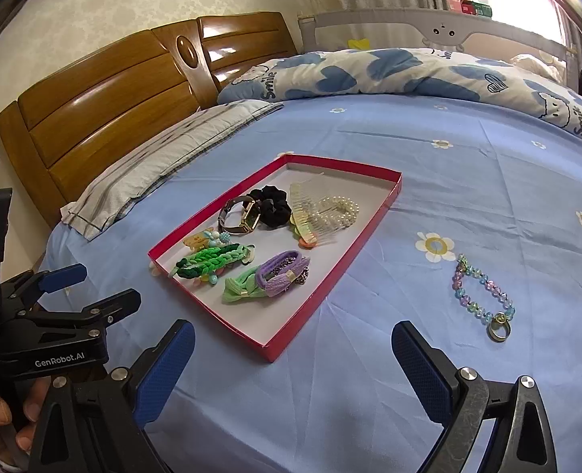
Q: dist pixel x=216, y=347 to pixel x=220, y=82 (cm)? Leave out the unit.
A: 124.6
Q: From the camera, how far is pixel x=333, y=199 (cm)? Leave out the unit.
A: 31.2
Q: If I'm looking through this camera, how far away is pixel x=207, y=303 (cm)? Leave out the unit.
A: 23.1
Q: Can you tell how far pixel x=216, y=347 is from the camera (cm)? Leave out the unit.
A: 19.0
